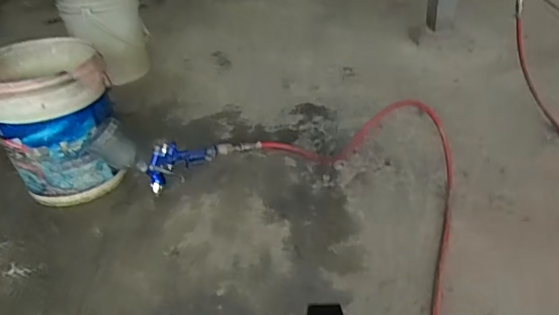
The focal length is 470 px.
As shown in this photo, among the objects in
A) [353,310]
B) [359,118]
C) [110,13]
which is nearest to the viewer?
[353,310]

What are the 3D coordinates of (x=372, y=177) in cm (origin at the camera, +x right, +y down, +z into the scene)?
(25.4, 5.5, 124.9)

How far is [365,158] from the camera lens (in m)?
1.319

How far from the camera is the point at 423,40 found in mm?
1855

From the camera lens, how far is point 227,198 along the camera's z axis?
1.182m

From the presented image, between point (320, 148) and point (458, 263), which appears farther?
point (320, 148)

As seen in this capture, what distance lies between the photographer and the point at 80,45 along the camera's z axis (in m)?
1.292

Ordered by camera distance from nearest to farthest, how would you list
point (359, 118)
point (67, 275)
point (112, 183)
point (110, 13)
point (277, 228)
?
point (67, 275) < point (277, 228) < point (112, 183) < point (359, 118) < point (110, 13)

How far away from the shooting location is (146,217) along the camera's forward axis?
48.93 inches

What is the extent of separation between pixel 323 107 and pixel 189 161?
535 millimetres

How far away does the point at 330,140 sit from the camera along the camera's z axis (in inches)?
56.29

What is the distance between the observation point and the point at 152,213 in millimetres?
1245

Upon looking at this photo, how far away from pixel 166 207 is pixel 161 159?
127mm

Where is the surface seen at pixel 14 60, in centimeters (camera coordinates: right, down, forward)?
(-65.2, -23.7, 121.5)

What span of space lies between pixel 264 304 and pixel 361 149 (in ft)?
1.941

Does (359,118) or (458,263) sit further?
(359,118)

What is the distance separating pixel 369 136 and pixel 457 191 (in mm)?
321

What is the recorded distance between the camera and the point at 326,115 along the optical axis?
1.532 meters

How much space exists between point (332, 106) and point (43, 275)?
3.223 ft

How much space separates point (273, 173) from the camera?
1.288 meters

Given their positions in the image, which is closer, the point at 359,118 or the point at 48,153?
the point at 48,153

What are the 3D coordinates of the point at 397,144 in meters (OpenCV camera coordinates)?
(0.345, -0.037, 1.337)

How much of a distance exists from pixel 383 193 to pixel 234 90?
0.786 m
